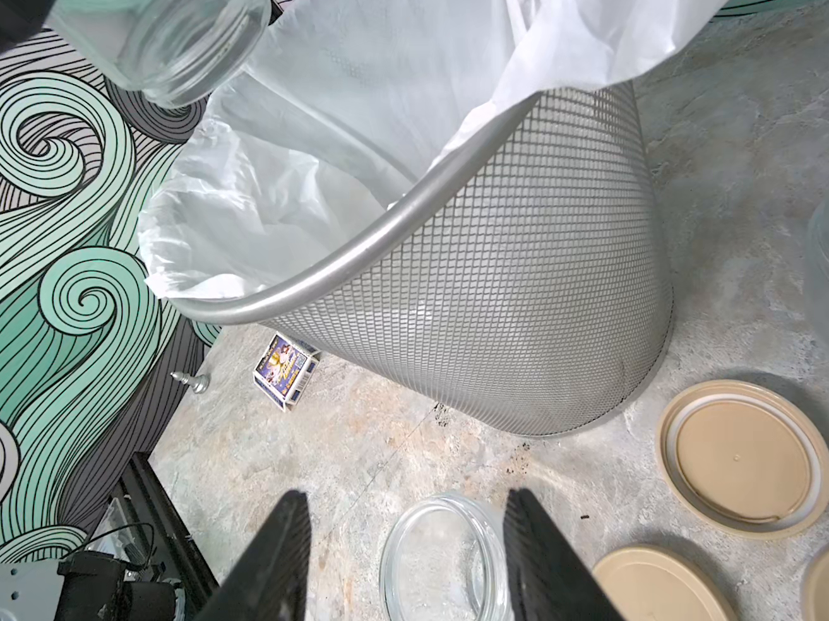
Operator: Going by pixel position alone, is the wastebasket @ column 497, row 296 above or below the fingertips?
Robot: Above
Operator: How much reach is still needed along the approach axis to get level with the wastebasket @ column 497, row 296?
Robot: 9 cm
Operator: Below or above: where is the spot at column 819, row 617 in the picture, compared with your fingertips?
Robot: Below
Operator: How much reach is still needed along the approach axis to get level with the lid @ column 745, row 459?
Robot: 12 cm
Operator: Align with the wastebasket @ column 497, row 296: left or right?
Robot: Right
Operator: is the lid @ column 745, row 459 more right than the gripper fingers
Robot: Yes
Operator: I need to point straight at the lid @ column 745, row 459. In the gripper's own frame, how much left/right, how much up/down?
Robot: 21 cm right / 12 cm down
